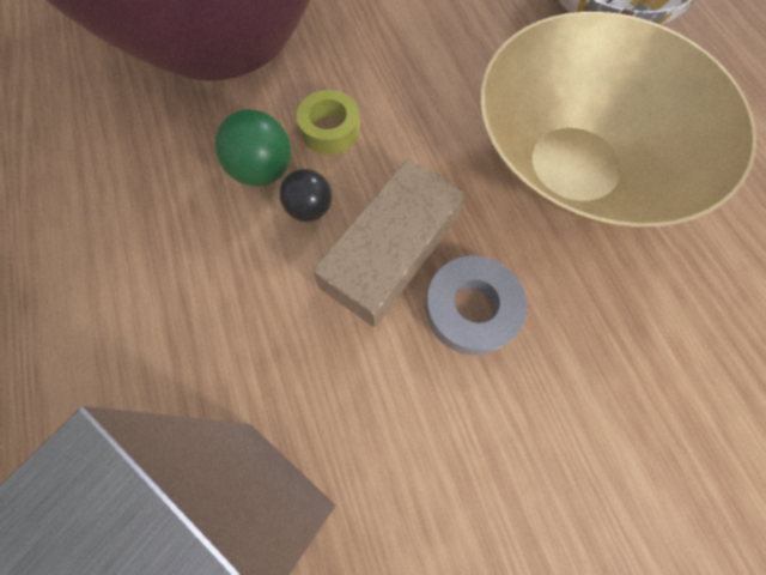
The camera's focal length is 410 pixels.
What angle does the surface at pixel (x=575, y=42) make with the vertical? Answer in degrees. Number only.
37
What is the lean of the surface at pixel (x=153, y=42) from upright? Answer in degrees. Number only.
22
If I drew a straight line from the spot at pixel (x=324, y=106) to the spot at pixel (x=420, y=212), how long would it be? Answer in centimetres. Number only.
14
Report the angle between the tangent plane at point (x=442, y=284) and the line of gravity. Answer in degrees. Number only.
90
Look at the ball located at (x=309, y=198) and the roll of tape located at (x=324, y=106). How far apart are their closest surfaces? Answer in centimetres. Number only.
3
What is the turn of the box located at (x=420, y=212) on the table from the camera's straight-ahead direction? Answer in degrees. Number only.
35
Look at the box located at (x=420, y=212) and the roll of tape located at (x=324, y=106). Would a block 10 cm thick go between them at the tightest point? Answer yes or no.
no
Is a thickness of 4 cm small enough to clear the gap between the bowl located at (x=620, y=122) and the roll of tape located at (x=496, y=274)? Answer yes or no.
yes
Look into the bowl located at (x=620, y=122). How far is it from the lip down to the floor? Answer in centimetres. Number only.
6
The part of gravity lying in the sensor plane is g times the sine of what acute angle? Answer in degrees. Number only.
20
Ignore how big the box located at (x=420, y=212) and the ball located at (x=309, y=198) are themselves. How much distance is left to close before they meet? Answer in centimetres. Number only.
3
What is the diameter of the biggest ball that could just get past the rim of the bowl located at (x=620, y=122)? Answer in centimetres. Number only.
18
